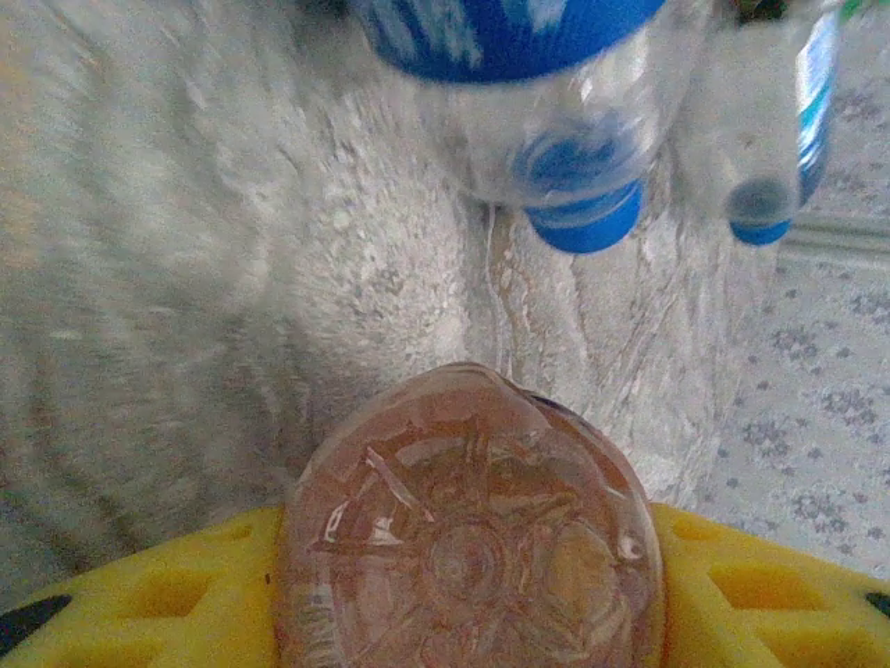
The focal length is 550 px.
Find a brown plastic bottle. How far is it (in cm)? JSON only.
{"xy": [467, 528], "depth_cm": 7.0}
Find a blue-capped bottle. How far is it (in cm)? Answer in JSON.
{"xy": [545, 100], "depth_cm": 8.4}
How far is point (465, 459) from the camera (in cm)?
7.3
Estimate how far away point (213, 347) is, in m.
0.093
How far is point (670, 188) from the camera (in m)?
0.256
